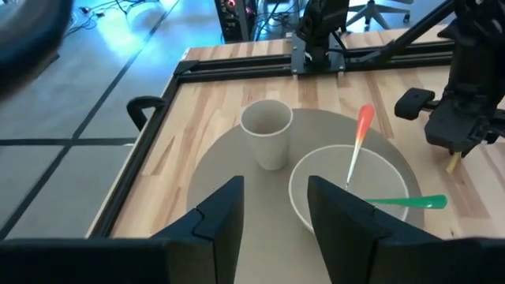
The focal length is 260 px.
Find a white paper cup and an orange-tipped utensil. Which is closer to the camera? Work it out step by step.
White paper cup: at (267, 115), depth ≈ 44.0 cm
Orange-tipped utensil: at (367, 111), depth ≈ 37.8 cm
Depths: 37.8 < 44.0
Closer: orange-tipped utensil
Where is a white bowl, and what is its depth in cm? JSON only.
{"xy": [377, 182], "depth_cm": 36.5}
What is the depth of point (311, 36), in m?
0.57
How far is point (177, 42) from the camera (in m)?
2.84
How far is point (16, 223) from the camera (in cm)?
155.1
